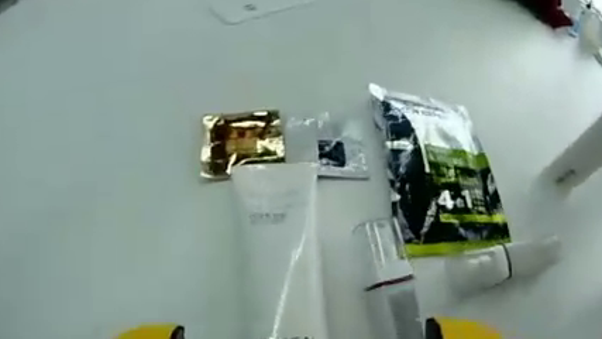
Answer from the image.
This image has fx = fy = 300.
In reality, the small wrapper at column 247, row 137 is 2.5 in wide.
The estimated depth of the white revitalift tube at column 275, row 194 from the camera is 8.0 in.
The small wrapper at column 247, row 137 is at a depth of 9.1 in.
